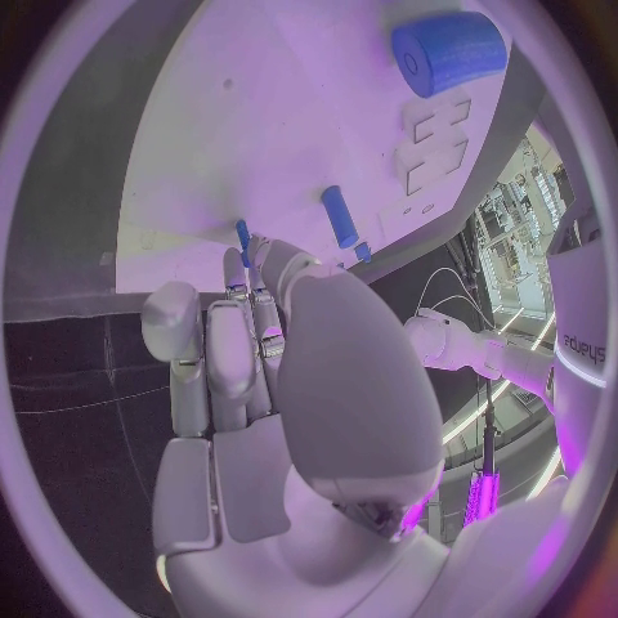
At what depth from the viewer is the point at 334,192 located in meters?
0.123

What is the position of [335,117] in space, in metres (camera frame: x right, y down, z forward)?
(0.019, -0.091, 0.079)

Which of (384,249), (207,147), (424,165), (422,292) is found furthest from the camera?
(422,292)

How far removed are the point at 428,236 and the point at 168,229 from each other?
0.532 meters

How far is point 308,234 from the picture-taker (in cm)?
18.8

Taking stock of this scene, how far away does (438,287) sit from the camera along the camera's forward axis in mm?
616

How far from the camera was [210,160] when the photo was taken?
2.83 inches

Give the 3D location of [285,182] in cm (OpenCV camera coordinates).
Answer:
(-1.2, -7.1, 10.9)

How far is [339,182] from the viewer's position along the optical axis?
0.424 ft

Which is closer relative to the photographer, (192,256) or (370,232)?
(192,256)

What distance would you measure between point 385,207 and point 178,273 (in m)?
0.249

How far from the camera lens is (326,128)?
0.084m

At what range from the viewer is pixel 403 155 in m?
0.110

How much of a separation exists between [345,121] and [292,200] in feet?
0.205

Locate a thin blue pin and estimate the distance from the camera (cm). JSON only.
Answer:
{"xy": [242, 234], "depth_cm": 11.7}

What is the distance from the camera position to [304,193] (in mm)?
127

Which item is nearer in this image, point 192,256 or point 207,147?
point 207,147

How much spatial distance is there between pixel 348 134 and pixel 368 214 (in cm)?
11.2
